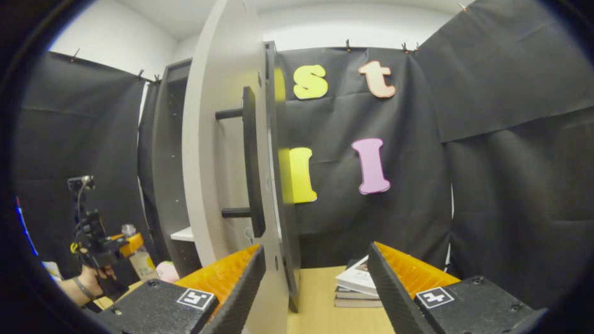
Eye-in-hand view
| foreground pick, pixel (367, 48) vs the open door at pixel (224, 178) | The open door at pixel (224, 178) |
| depth reading for pixel (278, 131) | 552 mm |
| more distant: pixel (427, 114) or pixel (284, 197) | Pixel (427, 114) |
| sensor-to-pixel (248, 54) distance | 301 mm |
| pixel (309, 18) camera range | 1177 mm |
| pixel (339, 124) camera distance | 1007 mm |
| 3D dist pixel (427, 114) to the open door at pixel (224, 178) | 1088 mm |
